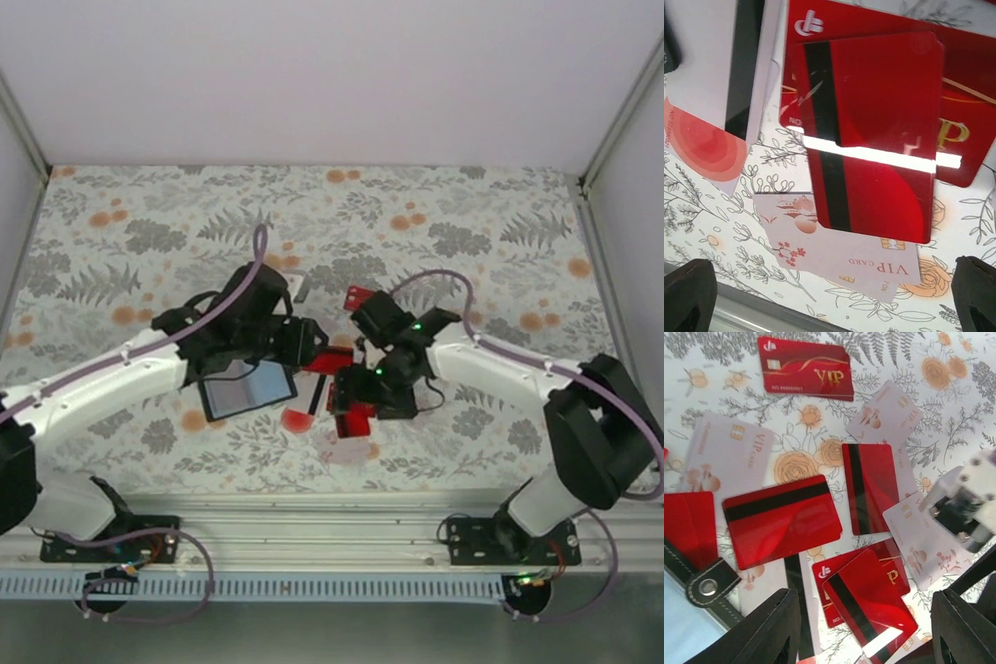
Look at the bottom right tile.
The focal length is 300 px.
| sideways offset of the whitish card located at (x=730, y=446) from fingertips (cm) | left 11 |
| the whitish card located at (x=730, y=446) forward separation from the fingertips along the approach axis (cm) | 16 |
